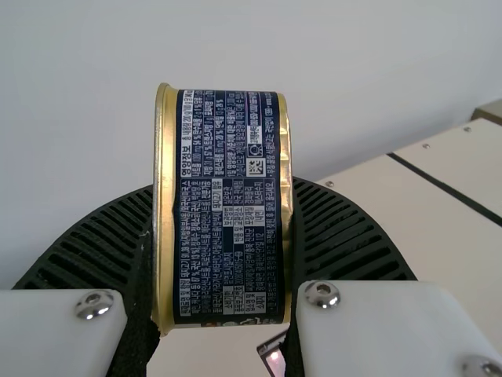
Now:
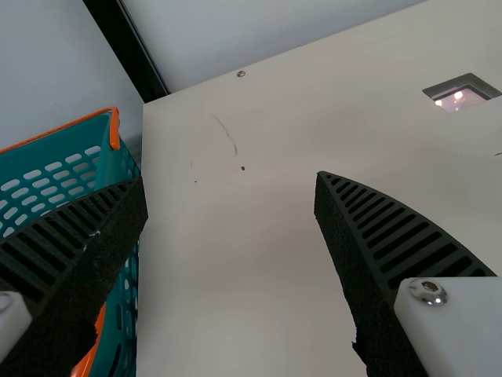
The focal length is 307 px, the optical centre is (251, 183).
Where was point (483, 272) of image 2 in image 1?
on the gripper
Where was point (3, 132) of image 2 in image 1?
out of view
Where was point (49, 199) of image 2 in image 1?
out of view
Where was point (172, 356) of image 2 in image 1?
out of view
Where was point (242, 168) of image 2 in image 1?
out of view
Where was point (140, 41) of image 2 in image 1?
out of view
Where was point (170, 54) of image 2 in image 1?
out of view
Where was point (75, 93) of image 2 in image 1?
out of view
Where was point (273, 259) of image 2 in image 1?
out of view
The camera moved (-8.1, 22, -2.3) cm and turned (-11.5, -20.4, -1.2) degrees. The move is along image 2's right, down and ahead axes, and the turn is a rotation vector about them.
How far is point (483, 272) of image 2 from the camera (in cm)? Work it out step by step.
Match in image 1: it moves with the camera, so can't triangulate
Estimated depth ≈ 7.7 cm
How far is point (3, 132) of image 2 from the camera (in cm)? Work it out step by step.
Match in image 1: out of view, so can't triangulate
Estimated depth ≈ 54.6 cm
